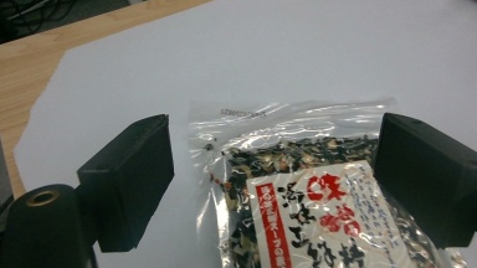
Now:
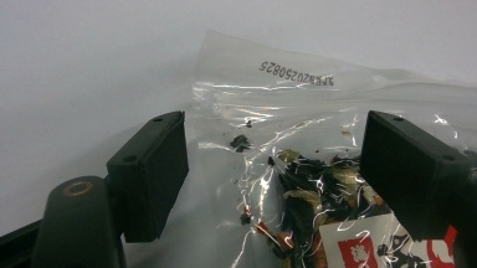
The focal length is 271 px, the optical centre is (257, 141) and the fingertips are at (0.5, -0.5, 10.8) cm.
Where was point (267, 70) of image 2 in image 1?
[225, 113]
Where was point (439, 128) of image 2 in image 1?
[327, 128]
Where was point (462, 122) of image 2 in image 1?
[345, 123]
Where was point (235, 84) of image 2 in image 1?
[209, 122]
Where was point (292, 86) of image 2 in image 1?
[239, 119]
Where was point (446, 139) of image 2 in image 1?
[331, 134]
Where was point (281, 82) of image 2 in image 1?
[233, 118]
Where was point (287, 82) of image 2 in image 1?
[237, 117]
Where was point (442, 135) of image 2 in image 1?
[329, 132]
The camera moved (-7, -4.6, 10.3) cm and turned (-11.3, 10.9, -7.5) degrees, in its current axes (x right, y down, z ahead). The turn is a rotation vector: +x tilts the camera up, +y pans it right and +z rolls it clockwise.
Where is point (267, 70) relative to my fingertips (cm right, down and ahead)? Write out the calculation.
Same point in image 1: (225, 113)
Lens distortion: small
Without the rotation = (225, 113) rotated by (11.3, -10.9, 7.5) degrees = (176, 47)
Parallax in x = 176 - 267 = -91 px
Pixels from centre = 176 - 257 = -81 px
Depth = (focal length * move right - pixels from centre * move ahead) / parallax = (271 * (-7) - (-81) * 10.3) / (-91) = (-1897 - (-834.3)) / (-91) = -1062.7 / (-91) = 11.7 cm
Right of the camera = (x - centre x) * depth / focal length = (267 - 257) * 11.7 / 271 = 0.4 cm
Down from the camera = (y - centre y) * depth / focal length = (70 - 141) * 11.7 / 271 = -3.1 cm
Offset = (right, down, depth) - fingertips = (0.4, -3.1, 11.7) - (0.5, -0.5, 10.8) = (-0.1, -2.6, 0.9) cm
Between the fingers? no
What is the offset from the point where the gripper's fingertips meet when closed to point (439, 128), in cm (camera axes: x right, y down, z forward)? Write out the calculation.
Same point in image 1: (327, 128)
Lens distortion: small
Without the rotation = (327, 128) rotated by (11.3, -10.9, 7.5) degrees = (280, 80)
Parallax in x = 280 - 439 = -159 px
Pixels from centre = 280 - 257 = 23 px
Depth = (focal length * move right - pixels from centre * move ahead) / parallax = (271 * (-7) - 23 * 10.3) / (-159) = (-1897 - 236.9) / (-159) = -2133.9 / (-159) = 13.4 cm
Right of the camera = (x - centre x) * depth / focal length = (439 - 257) * 13.4 / 271 = 9.0 cm
Down from the camera = (y - centre y) * depth / focal length = (128 - 141) * 13.4 / 271 = -0.6 cm
Offset = (right, down, depth) - fingertips = (9.0, -0.6, 13.4) - (0.5, -0.5, 10.8) = (8.5, -0.1, 2.6) cm
Between the fingers? no
